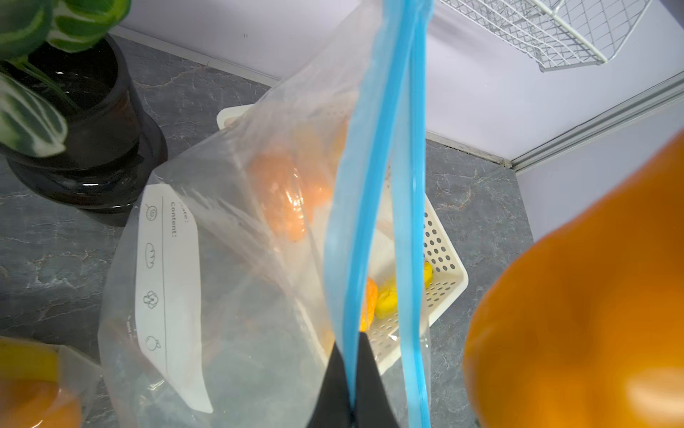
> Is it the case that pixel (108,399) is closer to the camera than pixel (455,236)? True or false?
True
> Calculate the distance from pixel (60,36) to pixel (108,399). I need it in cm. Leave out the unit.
29
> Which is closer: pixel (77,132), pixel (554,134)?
pixel (77,132)
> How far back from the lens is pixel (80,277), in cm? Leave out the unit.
25
